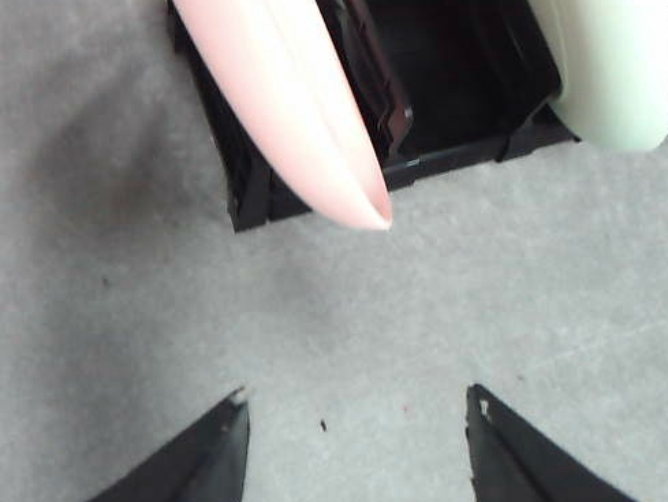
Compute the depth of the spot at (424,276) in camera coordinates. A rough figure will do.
34 centimetres.
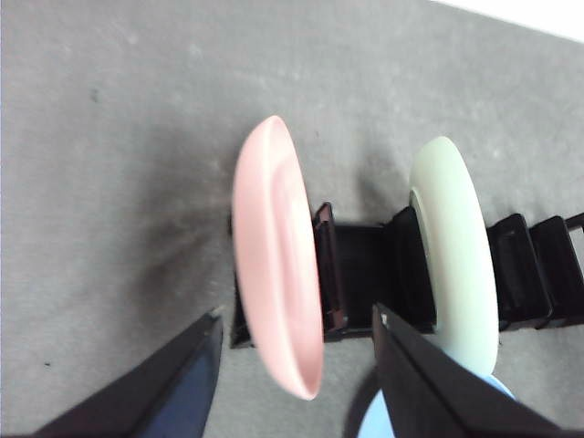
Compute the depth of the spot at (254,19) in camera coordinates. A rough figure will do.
52 centimetres.
